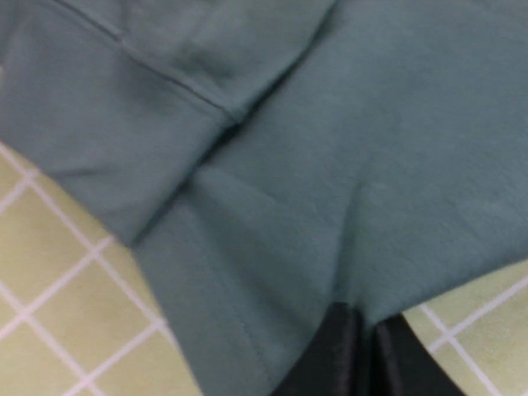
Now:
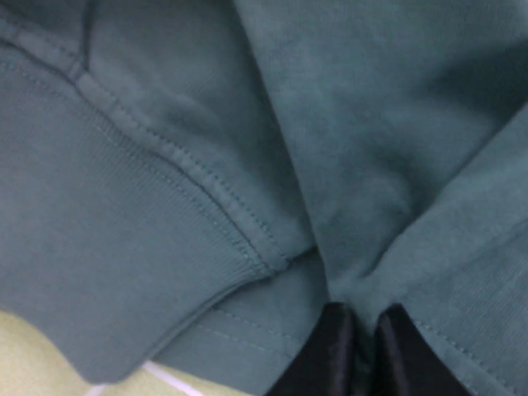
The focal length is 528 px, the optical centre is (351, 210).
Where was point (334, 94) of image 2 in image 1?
out of view
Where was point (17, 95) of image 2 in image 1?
out of view
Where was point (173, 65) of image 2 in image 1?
out of view
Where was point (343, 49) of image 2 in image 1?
out of view
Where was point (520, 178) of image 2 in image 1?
out of view
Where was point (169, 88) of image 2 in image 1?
out of view
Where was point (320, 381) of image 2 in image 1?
on the gripper
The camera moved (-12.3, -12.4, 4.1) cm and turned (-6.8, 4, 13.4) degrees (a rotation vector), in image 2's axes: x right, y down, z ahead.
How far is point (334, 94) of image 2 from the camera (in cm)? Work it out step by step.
Match in image 1: out of view, so can't triangulate
Estimated depth: about 11.9 cm
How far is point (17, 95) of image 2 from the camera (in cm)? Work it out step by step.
Match in image 1: out of view, so can't triangulate
Estimated depth: about 12.4 cm
